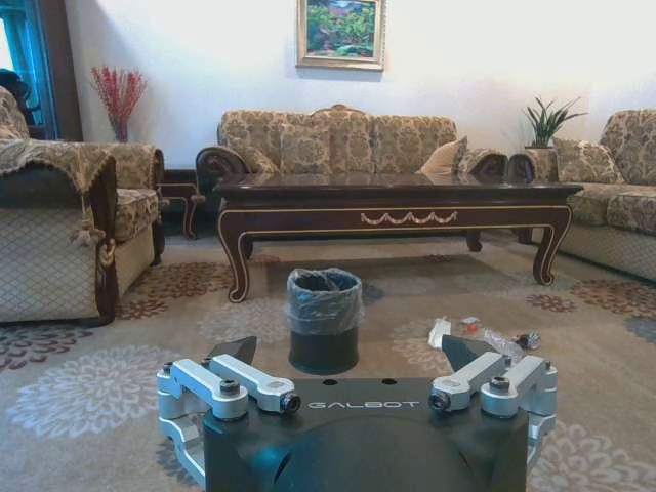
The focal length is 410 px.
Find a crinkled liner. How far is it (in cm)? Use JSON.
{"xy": [324, 306], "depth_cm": 117.1}
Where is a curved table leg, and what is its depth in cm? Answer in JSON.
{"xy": [475, 245], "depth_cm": 271.8}
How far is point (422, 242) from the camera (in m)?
2.968
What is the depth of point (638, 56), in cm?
358.0
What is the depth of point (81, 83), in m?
3.277
